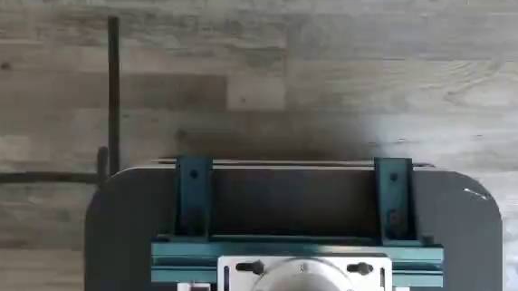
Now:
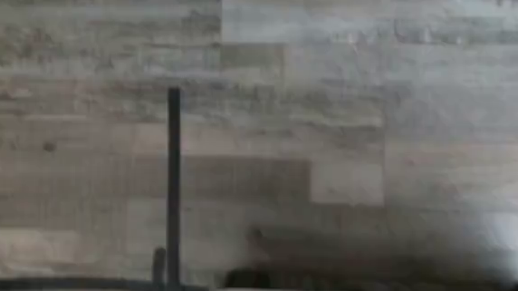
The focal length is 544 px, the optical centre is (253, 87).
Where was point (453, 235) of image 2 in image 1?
[338, 132]
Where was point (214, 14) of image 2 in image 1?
out of view
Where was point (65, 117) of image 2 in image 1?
[19, 41]
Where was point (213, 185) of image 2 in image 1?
[147, 97]
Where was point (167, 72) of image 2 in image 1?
[107, 3]
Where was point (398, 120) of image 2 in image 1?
[298, 42]
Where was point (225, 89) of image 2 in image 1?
[156, 17]
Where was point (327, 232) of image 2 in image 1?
[240, 133]
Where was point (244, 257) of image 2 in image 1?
[173, 154]
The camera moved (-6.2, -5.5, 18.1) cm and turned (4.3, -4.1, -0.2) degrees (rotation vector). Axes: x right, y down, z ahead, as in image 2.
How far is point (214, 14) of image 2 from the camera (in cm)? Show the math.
Same point in image 1: out of view, so can't triangulate
Depth by eye ≈ 84.8 cm
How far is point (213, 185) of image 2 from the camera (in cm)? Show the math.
Same point in image 1: (147, 97)
Lens distortion: small
Without the rotation = (147, 97) rotated by (-4.3, 4.1, 0.2) degrees = (186, 137)
Shift in y = 137 − 185 = -48 px
Pixels from centre = 137 − 87 = 50 px
Depth = (focal length × move down − pixels from centre × move ahead) ÷ shift = (544 × (-5.5) − 50 × 18.1) ÷ (-48) = (-2992 − 905) ÷ (-48) = -3897 ÷ (-48) = 81.2 cm
